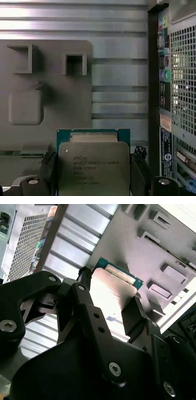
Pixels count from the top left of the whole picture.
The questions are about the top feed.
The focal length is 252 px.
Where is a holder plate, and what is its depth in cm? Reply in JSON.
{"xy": [13, 98], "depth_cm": 21.7}
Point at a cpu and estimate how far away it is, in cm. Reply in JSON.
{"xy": [94, 173], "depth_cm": 14.9}
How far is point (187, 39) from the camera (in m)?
0.266
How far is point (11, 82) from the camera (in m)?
0.355
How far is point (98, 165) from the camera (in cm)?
14.9
